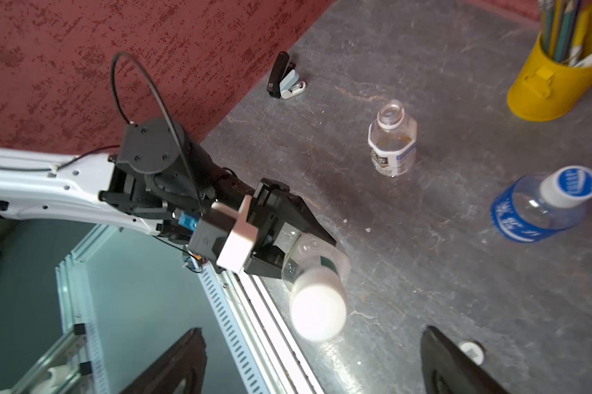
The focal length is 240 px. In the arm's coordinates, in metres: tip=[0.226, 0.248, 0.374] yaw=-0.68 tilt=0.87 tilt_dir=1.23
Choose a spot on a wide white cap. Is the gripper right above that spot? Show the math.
Wide white cap: at (317, 295)
Where the gripper would land: (347, 325)
Offset right in the picture ≈ -0.017 m
Offset up in the picture ≈ 0.017 m
Picture right, in the arm's axes = (cos(yaw), sin(yaw)) = (cos(-0.68), sin(-0.68)) = (0.778, -0.629)
Picture up, in the arm's axes = (-sin(yaw), cos(yaw)) = (0.629, 0.778)
Move = offset right × picture right + offset up × picture up = -0.017 × (0.778, -0.629) + 0.017 × (0.629, 0.778) = (-0.003, 0.024) m
New position = tip + move = (0.226, 0.248) + (-0.003, 0.024) = (0.223, 0.272) m
Length of the move = √((-0.003)² + 0.024²) = 0.024 m
Lined up (within 0.02 m)? 0.024 ≥ 0.02, so no
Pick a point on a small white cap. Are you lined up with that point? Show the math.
Small white cap: at (571, 185)
Where the gripper would land: (347, 325)
Offset right in the picture ≈ 0.180 m
Offset up in the picture ≈ 0.103 m
Picture right, in the arm's axes = (cos(yaw), sin(yaw)) = (cos(-0.68), sin(-0.68)) = (0.778, -0.629)
Picture up, in the arm's axes = (-sin(yaw), cos(yaw)) = (0.629, 0.778)
Move = offset right × picture right + offset up × picture up = 0.180 × (0.778, -0.629) + 0.103 × (0.629, 0.778) = (0.205, -0.033) m
New position = tip + move = (0.226, 0.248) + (0.205, -0.033) = (0.431, 0.215) m
Length of the move = √(0.205² + (-0.033)²) = 0.208 m
Lined up (within 0.02 m)? 0.208 ≥ 0.02, so no
